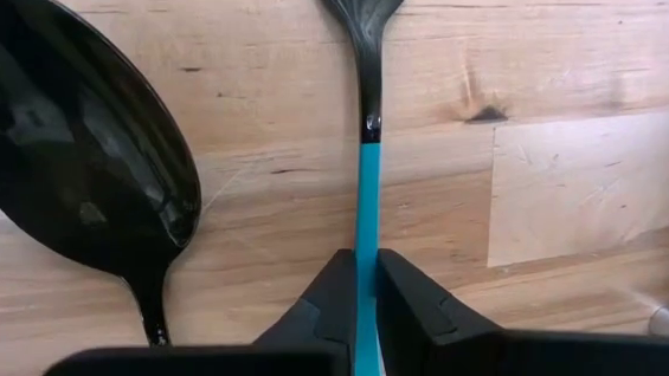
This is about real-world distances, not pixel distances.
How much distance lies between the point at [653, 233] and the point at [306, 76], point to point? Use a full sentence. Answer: In the real scene, the point at [653, 233] and the point at [306, 76] are separated by 12.6 cm, point to point.
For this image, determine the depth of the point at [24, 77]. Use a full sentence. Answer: Looking through the camera, the point at [24, 77] is about 6.7 cm away.
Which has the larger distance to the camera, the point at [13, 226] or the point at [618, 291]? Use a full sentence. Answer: Of the point at [13, 226] and the point at [618, 291], the more remote from the camera is the point at [618, 291].
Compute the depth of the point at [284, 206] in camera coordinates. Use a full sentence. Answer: The point at [284, 206] is at a depth of 9.8 cm.
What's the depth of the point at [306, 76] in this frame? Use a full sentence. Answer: From where the picture was taken, the point at [306, 76] is about 9.2 cm away.
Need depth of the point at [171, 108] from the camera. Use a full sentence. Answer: The depth of the point at [171, 108] is 8.8 cm.
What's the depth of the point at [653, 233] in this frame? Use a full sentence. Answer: Along the camera's viewing axis, the point at [653, 233] is 12.9 cm out.
